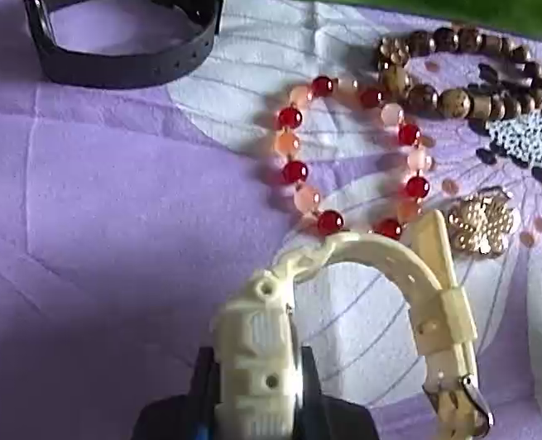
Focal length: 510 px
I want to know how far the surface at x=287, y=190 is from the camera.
0.160m

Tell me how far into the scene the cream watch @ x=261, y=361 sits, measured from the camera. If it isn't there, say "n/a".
0.094m

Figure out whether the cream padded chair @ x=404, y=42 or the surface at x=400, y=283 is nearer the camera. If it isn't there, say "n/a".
n/a

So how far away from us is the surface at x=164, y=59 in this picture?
0.162m

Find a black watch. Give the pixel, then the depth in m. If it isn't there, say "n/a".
x=118, y=21, 0.182m

